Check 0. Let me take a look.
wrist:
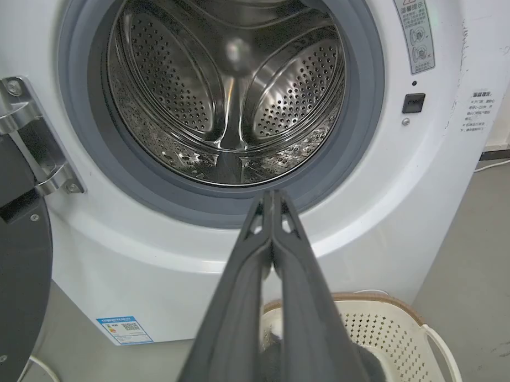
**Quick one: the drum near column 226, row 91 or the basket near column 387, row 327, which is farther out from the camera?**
The drum is further.

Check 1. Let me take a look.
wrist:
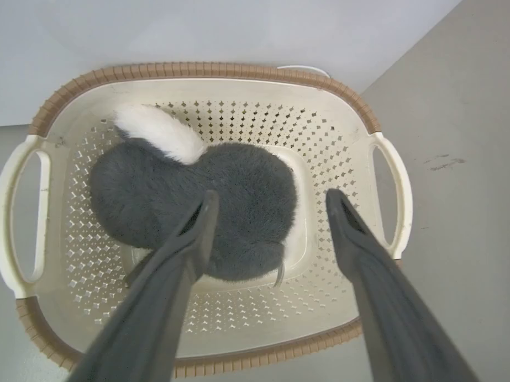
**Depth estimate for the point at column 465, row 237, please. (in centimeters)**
The camera is 40.7 centimeters from the point at column 465, row 237.

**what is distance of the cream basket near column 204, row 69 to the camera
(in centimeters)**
I'd estimate 23.6 centimeters.

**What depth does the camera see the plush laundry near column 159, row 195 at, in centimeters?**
The depth is 25.5 centimeters.

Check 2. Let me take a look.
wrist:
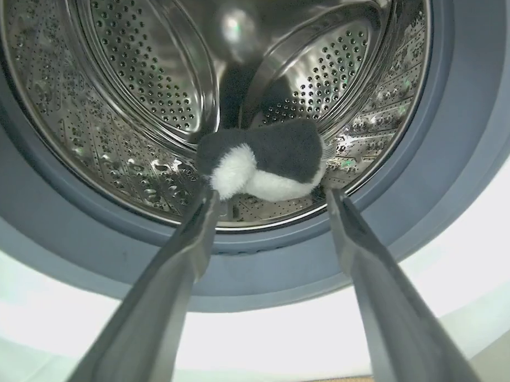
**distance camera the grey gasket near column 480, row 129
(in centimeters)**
Maybe 13.2 centimeters.

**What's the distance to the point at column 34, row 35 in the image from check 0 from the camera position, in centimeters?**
Roughly 24.5 centimeters from the viewpoint.

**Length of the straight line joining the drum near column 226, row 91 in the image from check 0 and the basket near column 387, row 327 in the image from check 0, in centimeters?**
Roughly 59.5 centimeters.

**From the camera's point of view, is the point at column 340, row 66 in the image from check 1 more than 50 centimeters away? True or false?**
false

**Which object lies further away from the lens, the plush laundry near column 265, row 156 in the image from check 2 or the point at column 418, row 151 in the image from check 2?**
Farther: the plush laundry near column 265, row 156 in the image from check 2

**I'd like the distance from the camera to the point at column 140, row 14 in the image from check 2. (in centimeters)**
Its depth is about 41.7 centimeters.

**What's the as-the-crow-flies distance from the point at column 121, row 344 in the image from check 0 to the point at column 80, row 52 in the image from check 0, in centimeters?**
It's about 55.2 centimeters.

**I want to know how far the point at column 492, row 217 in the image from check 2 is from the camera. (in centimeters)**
Looks like 17.8 centimeters.

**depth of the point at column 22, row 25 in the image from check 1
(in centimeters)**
Its depth is about 17.8 centimeters.

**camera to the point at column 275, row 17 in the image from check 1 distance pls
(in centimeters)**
19.2 centimeters from the camera.

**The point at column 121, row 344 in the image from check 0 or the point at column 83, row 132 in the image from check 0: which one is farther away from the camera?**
Probably the point at column 121, row 344 in the image from check 0.

